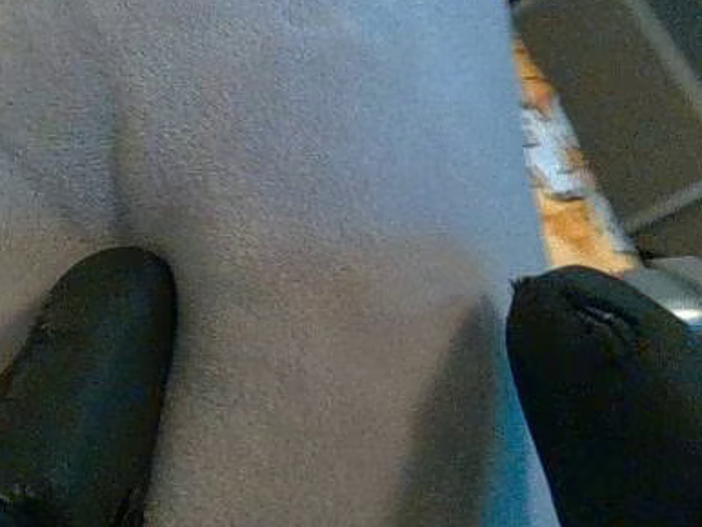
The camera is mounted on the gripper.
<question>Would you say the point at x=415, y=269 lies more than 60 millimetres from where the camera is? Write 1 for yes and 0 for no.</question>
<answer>1</answer>
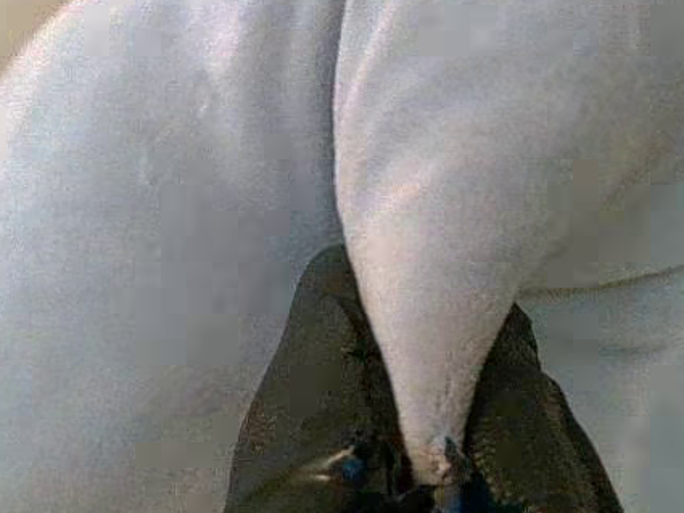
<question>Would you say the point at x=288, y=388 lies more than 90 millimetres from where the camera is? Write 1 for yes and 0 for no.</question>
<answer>0</answer>
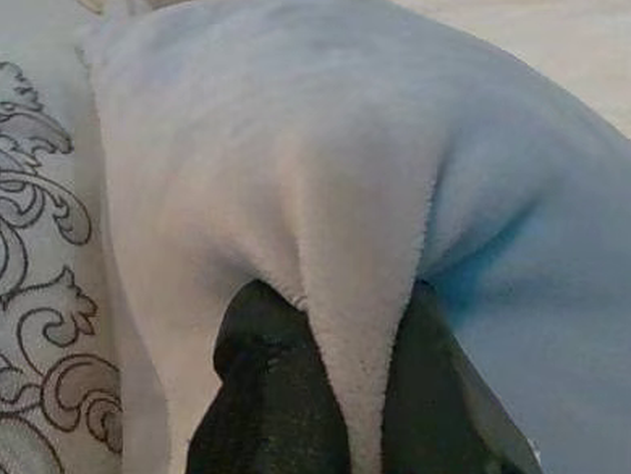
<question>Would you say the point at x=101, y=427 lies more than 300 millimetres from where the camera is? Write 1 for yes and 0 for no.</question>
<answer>0</answer>
